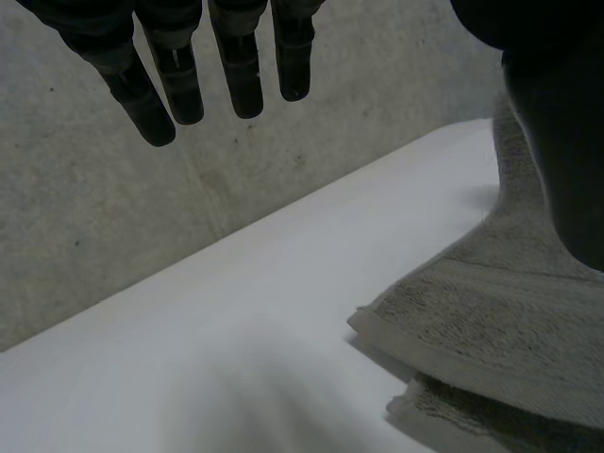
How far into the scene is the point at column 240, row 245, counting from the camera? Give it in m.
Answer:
Its depth is about 0.613 m.
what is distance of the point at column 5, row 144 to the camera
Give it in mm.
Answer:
It's about 513 mm away.
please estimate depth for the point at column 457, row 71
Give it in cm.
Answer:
It's roughly 96.0 cm from the lens.
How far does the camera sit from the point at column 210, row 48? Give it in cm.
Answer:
Approximately 64.0 cm.
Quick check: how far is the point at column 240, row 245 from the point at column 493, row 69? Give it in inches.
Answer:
About 35.3 in, straight-line.
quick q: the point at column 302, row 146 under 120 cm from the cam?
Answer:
Yes.
